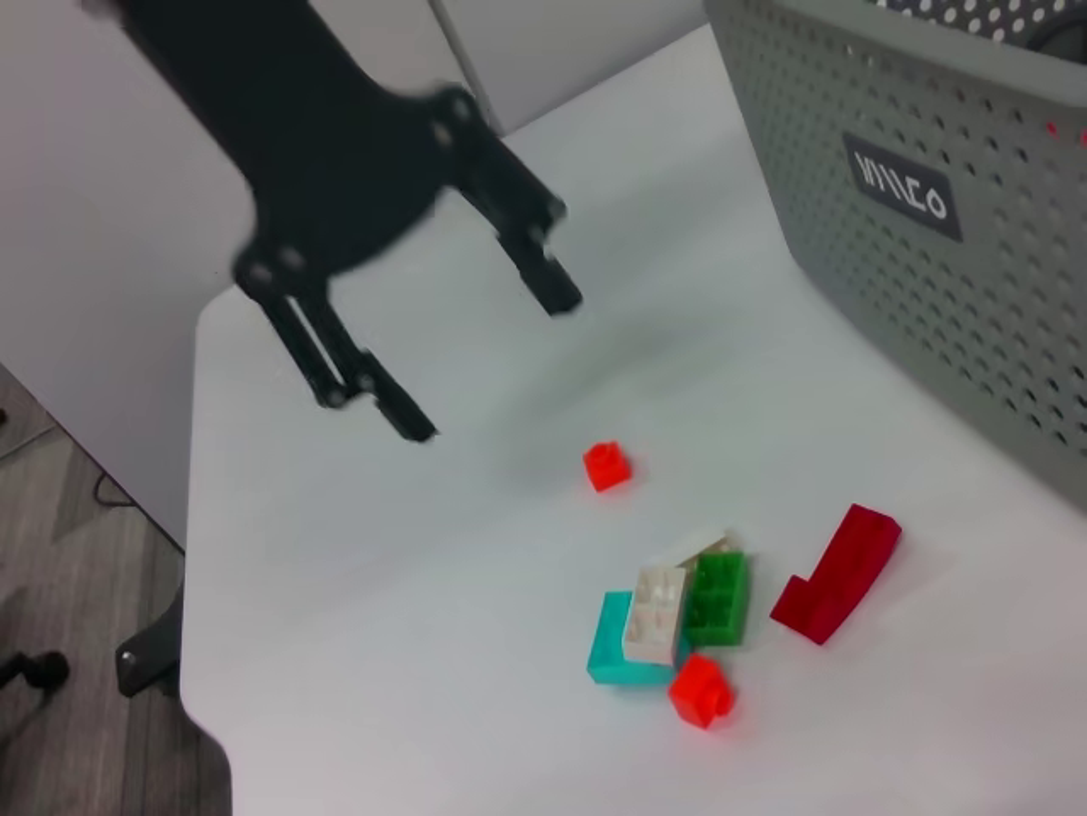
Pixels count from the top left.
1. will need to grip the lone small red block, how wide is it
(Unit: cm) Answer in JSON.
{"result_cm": 1.8}
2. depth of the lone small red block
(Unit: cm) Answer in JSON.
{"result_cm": 40.9}
